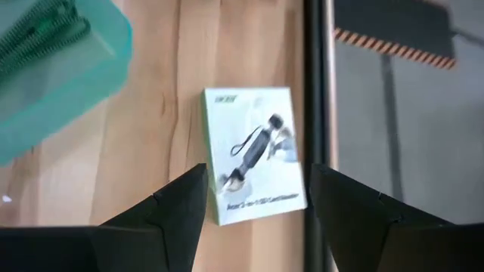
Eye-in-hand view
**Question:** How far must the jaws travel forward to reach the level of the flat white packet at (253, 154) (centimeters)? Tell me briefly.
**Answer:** Roughly 10.3 cm.

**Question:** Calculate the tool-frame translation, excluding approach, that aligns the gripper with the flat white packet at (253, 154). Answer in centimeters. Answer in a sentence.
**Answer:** It's 0.1 cm right and 3.8 cm down in the gripper's frame.

